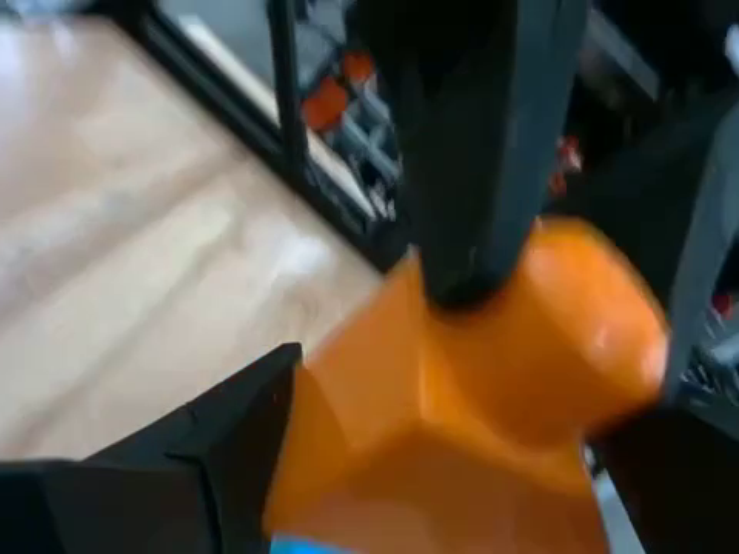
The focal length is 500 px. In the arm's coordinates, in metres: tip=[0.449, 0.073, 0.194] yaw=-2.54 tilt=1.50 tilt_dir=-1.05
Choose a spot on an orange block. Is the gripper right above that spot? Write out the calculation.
Orange block: at (450, 402)
Where the gripper would land: (444, 364)
Offset right in the picture: about -0.017 m
Offset up in the picture: about -0.038 m
Picture right, in the arm's axes = (cos(yaw), sin(yaw)) = (cos(-2.54), sin(-2.54)) = (-0.824, -0.566)
Picture up, in the arm's axes = (-sin(yaw), cos(yaw)) = (0.566, -0.824)
Move = offset right * picture right + offset up * picture up = -0.017 * (-0.824, -0.566) + (-0.038) * (0.566, -0.824) = (-0.007, 0.041) m
New position = tip + move = (0.449, 0.073) + (-0.007, 0.041) = (0.442, 0.114) m
Length of the move = sqrt((-0.007)^2 + 0.041^2) = 0.042 m
Lined up (within 0.02 m)? 0.042 >= 0.02, so no
